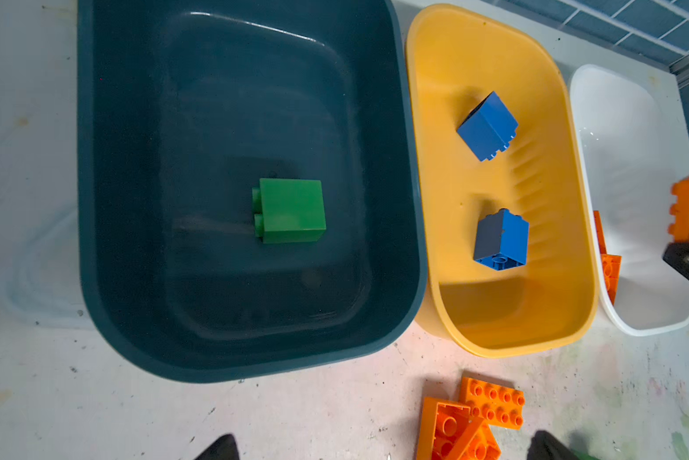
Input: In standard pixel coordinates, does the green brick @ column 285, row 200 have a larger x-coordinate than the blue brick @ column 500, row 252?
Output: no
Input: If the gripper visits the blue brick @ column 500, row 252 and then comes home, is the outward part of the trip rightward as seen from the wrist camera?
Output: yes
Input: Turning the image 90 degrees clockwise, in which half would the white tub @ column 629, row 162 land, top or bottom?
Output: bottom
